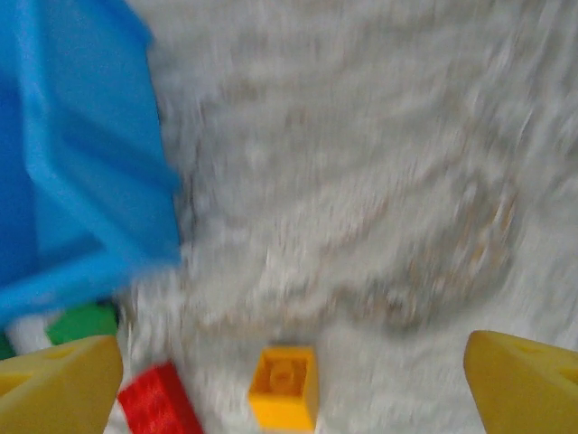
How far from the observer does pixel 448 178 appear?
0.674 ft

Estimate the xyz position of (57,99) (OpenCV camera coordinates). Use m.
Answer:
(-0.108, -0.055, 0.162)

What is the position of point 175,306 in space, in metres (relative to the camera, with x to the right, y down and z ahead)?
(-0.078, 0.061, 0.239)

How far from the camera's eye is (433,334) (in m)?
0.191

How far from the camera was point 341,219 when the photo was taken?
21.9 centimetres

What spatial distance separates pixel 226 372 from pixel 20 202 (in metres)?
0.214

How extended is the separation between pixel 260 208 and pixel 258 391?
0.362 feet

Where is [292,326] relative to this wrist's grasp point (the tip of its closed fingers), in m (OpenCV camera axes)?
(0.000, 0.031, 0.121)

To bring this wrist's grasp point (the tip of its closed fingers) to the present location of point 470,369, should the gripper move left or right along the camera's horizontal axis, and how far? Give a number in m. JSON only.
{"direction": "right", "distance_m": 0.046}

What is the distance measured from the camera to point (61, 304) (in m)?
0.233

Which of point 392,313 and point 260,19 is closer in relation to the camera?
point 392,313

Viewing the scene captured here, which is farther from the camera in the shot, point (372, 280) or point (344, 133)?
point (344, 133)

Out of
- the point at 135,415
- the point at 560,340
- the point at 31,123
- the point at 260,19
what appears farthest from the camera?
the point at 260,19

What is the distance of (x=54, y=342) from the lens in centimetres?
22.9

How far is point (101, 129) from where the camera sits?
190 millimetres

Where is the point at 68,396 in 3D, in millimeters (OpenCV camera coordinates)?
(-46, 37, 73)

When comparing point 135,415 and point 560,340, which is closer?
point 560,340

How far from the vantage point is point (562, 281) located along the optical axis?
179 millimetres

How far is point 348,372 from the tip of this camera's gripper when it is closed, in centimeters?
12.3

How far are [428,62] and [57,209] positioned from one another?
29.9 cm

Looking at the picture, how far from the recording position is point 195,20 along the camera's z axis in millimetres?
289

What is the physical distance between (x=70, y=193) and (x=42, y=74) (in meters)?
0.057

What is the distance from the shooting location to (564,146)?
0.191 meters

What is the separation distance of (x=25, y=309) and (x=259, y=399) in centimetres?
16.4

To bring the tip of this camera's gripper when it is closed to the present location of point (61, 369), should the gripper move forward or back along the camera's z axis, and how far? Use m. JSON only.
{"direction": "back", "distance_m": 0.021}

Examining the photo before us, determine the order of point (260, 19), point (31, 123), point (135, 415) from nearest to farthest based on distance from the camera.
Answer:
1. point (31, 123)
2. point (135, 415)
3. point (260, 19)

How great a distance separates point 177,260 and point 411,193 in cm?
14.6
